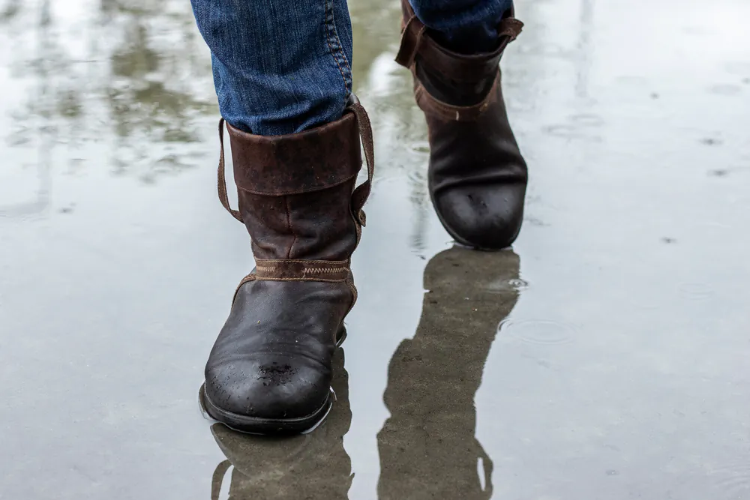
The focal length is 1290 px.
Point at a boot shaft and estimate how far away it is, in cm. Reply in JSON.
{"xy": [298, 191], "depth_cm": 115.1}
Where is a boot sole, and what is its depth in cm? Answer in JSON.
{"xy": [268, 422], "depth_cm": 108.3}
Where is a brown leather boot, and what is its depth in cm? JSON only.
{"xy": [289, 273], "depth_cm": 116.5}
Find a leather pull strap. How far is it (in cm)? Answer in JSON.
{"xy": [368, 158], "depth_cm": 118.2}
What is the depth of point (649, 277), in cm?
133.1
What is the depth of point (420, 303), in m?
1.29
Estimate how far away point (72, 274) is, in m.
1.33
